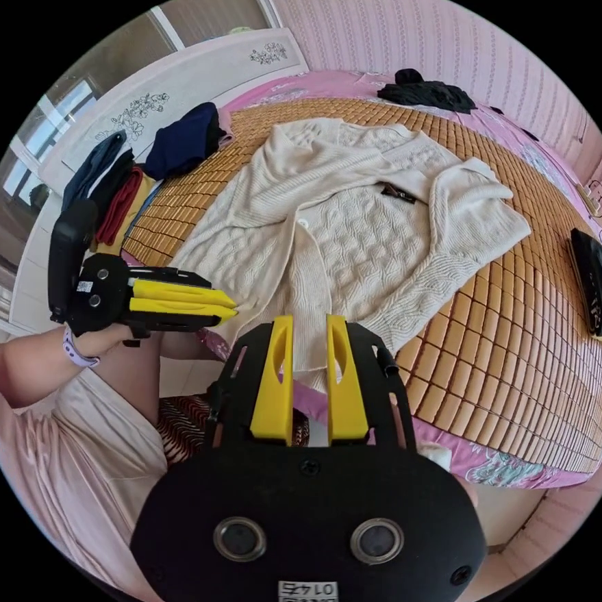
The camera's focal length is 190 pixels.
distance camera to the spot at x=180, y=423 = 280 mm
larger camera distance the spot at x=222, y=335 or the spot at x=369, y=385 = the spot at x=222, y=335
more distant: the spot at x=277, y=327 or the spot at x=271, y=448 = the spot at x=277, y=327
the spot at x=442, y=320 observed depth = 183 mm
